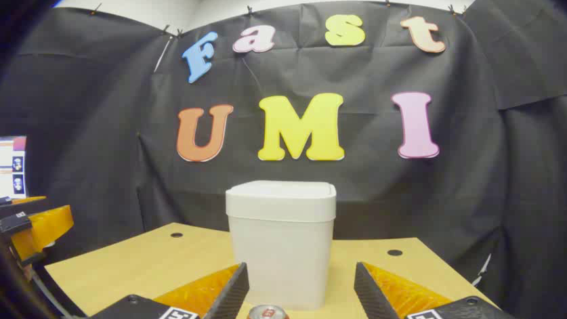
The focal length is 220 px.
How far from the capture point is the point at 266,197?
0.35 metres

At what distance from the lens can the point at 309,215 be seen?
335 mm

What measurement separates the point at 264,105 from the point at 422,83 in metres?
0.68

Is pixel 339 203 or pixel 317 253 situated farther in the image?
pixel 339 203

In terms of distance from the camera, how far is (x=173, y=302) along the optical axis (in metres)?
0.08

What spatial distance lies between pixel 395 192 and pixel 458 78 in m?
0.64

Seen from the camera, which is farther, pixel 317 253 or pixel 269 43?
pixel 269 43

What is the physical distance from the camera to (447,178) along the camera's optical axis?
0.66m

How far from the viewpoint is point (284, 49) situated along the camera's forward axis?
93.0 centimetres

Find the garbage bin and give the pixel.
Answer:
(282, 241)

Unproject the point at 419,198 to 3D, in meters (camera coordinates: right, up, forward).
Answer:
(0.519, -0.162, 0.696)

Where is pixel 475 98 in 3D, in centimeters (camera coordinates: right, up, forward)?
(78.4, 31.7, 59.8)

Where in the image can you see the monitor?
(7, 166)

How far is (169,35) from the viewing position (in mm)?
1080

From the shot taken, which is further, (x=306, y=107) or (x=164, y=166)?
(x=164, y=166)

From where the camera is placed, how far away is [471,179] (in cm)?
61.2

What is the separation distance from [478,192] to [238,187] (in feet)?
2.92

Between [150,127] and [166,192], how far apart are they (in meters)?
0.41

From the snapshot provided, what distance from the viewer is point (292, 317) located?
1.075ft

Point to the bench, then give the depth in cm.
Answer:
(141,261), 49.8 cm
